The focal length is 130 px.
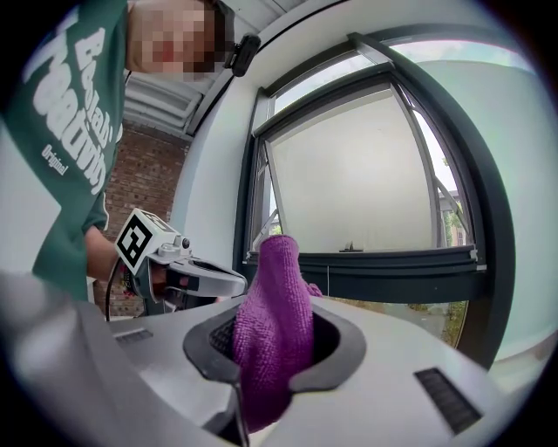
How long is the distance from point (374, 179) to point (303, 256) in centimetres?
44.1

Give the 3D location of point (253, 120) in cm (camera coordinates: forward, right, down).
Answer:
(79.5, -18.7, -78.2)

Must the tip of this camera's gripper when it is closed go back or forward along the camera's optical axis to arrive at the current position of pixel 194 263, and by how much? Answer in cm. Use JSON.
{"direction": "forward", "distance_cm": 7.2}

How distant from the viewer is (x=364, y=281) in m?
0.298

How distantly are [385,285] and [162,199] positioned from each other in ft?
6.273

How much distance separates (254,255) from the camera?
60.5 cm

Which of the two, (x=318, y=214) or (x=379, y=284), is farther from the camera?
(x=318, y=214)

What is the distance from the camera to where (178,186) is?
1338 mm

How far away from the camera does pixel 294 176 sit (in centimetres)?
73.2

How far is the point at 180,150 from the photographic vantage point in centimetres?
136.1

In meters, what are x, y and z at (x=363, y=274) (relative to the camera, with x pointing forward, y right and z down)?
(0.301, 0.220, 0.123)

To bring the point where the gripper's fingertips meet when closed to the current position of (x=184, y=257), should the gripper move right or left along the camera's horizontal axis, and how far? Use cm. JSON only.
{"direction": "left", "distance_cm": 13.6}

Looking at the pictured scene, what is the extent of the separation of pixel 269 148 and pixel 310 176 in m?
0.374

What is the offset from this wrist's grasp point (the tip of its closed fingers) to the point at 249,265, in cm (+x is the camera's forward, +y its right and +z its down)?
(48.9, -13.0, 12.6)

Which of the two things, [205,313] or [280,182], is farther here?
[280,182]

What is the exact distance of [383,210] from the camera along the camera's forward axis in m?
0.453

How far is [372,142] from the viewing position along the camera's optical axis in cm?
45.5

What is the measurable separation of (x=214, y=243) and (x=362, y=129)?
0.876 meters

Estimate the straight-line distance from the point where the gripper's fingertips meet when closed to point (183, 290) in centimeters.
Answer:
11.6

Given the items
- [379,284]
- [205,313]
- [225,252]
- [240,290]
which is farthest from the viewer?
[225,252]

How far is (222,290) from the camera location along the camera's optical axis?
151 mm

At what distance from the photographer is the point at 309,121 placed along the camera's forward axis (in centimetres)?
61.7

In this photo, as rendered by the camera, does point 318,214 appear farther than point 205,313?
Yes

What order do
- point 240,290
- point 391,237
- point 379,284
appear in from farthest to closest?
point 391,237
point 379,284
point 240,290

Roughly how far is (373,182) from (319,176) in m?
0.260

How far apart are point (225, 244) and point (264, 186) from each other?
16.43 inches

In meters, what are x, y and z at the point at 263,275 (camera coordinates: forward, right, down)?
(0.093, -0.011, 0.035)
